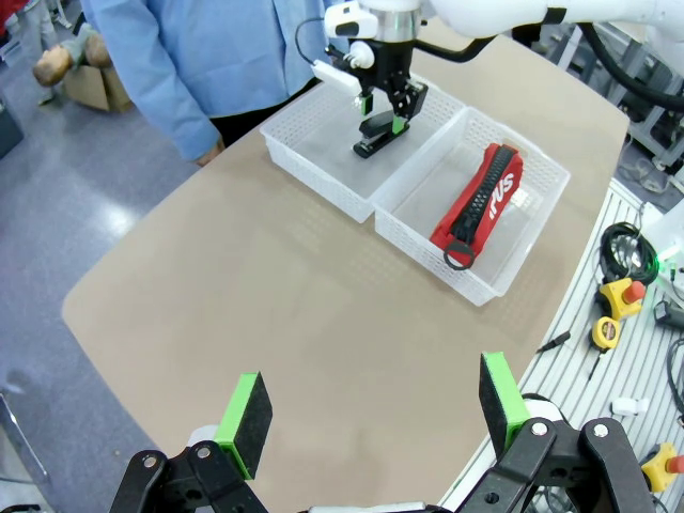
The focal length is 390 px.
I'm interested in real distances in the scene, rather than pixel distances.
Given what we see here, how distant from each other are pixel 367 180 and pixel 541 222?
284 millimetres

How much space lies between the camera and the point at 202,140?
26.25 inches

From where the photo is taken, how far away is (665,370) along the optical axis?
625 millimetres

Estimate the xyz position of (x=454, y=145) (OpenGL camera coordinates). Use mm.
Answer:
(200, 213, -664)

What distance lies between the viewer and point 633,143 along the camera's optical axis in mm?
2053

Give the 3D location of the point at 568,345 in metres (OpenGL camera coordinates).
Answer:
(0.434, -0.160, -0.656)

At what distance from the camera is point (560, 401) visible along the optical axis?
0.607 meters

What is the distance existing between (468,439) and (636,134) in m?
2.553

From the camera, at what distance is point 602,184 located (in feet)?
2.187

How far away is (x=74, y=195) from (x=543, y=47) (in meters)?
3.440

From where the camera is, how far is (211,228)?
0.572 m

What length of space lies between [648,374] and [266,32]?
40.44 inches

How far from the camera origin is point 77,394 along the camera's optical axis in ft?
4.129

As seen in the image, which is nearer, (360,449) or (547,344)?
(360,449)

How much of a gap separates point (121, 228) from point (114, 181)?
32.1 cm

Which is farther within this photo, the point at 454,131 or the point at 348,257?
the point at 454,131

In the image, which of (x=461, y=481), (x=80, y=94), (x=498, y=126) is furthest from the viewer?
(x=80, y=94)

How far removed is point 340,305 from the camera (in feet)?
1.733

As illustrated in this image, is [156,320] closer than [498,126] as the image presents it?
Yes

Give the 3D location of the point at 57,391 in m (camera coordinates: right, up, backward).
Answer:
(-1.209, -0.542, -1.253)

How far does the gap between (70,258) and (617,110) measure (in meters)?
2.199

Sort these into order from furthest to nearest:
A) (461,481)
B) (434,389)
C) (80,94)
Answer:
(80,94) → (461,481) → (434,389)

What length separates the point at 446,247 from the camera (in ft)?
1.605
